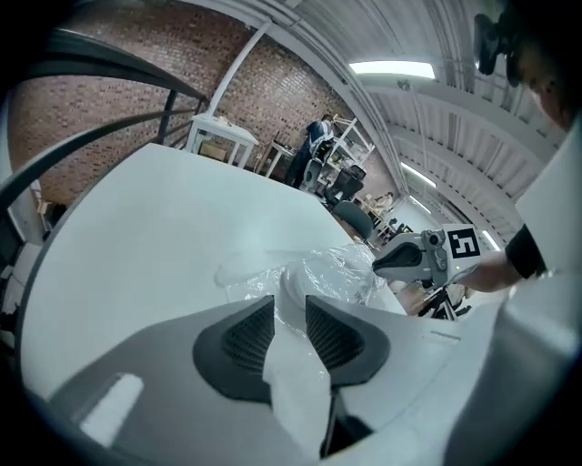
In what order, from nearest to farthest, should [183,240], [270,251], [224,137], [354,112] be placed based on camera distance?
[183,240] → [270,251] → [224,137] → [354,112]

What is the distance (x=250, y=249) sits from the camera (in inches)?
7.64

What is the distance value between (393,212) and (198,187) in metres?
6.767

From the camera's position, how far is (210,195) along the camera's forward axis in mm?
228

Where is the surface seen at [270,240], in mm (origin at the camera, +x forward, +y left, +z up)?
(235, 36, -16)

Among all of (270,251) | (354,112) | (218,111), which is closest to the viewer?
(270,251)

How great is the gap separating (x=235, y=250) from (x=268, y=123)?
2.852 m

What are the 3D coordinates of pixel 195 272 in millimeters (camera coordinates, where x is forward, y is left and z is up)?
(123, 100, -43)

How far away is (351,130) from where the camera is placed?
2286mm

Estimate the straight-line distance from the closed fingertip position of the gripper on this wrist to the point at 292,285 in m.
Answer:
0.078

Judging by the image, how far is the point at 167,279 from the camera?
100 millimetres

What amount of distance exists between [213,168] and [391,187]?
286.79 inches

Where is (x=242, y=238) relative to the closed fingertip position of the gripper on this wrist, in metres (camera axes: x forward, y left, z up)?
(0.092, 0.082, 0.044)

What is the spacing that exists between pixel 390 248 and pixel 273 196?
312 mm

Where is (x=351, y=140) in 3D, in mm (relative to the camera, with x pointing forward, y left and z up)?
(2770, -1439, 2173)

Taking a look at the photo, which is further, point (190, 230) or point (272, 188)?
point (272, 188)

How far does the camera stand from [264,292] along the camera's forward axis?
156 millimetres

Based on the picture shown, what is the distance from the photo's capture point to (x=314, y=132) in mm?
1696

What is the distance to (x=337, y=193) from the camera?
2.529 meters

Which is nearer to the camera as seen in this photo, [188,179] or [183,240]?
[183,240]

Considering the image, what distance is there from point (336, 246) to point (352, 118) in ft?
12.404

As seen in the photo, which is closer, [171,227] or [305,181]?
[171,227]

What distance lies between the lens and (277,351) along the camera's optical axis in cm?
10.8

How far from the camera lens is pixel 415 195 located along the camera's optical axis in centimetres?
450.9

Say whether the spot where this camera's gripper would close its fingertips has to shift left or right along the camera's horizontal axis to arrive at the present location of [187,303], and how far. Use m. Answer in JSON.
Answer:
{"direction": "left", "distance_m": 0.101}

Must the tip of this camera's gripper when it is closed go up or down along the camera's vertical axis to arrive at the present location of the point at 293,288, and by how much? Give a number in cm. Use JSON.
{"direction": "down", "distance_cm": 2.6}

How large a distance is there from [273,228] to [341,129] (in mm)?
3526
